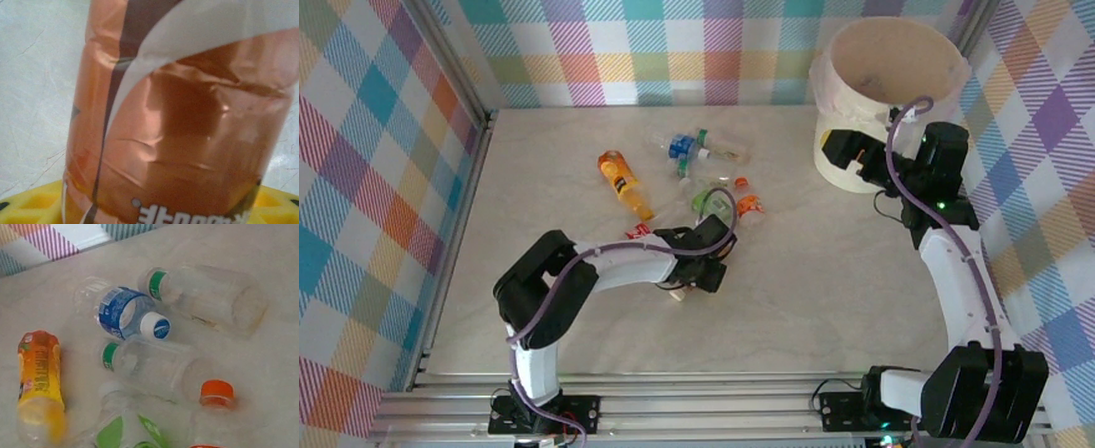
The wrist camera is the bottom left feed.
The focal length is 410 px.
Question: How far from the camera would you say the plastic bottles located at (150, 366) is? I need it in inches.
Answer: I'd estimate 17.3 inches.

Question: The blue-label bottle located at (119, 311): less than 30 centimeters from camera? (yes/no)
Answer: no

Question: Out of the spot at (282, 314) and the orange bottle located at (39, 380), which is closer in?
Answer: Should be the spot at (282, 314).

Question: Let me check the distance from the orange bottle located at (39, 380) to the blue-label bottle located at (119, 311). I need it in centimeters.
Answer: Estimated: 15.3 centimeters.

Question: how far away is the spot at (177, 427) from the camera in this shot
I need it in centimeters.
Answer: 44.8 centimeters or so.

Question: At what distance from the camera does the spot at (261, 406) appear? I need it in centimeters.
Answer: Its depth is about 40.6 centimeters.

